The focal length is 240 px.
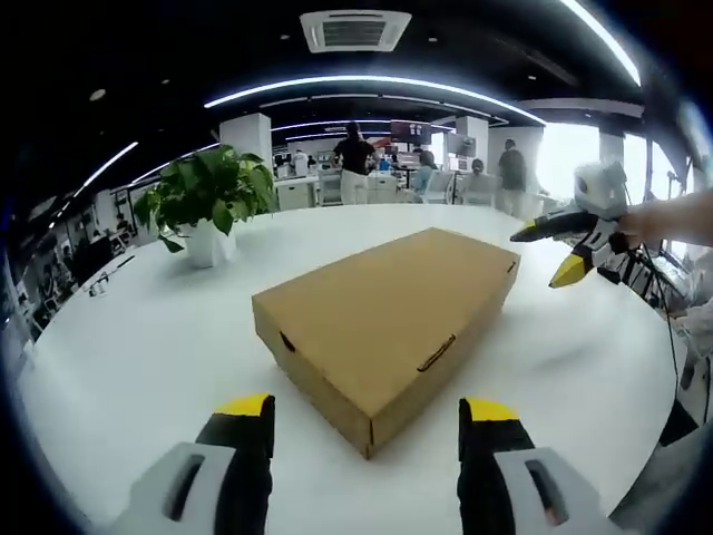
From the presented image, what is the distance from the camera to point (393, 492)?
0.417 feet

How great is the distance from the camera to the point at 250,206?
487 millimetres

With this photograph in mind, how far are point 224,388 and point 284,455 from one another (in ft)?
0.354

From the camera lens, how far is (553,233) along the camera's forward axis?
24.6cm

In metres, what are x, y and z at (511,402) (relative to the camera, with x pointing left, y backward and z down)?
(-0.145, -0.184, 0.113)

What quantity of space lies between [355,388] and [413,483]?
0.345ft

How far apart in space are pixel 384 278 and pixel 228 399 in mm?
205

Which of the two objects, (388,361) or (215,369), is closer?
(388,361)

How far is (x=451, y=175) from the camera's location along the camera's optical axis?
2.435 metres

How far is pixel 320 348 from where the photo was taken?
0.143 meters

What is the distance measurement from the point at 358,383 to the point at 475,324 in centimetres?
11.2

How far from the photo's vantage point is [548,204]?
3008 mm

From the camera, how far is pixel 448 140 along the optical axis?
112.47 inches

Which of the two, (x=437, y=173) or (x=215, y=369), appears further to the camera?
(x=437, y=173)

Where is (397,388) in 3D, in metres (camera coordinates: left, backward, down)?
(-0.015, -0.116, 0.052)

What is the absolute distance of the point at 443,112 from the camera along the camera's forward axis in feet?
14.063

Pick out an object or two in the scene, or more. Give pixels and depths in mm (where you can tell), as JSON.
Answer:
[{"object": "leafy potted plant", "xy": [208, 204], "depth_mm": 389}, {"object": "shoe box", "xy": [384, 323], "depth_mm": 162}, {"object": "round table", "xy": [134, 368]}]

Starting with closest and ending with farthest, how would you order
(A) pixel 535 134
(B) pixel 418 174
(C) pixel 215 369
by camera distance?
(C) pixel 215 369
(B) pixel 418 174
(A) pixel 535 134
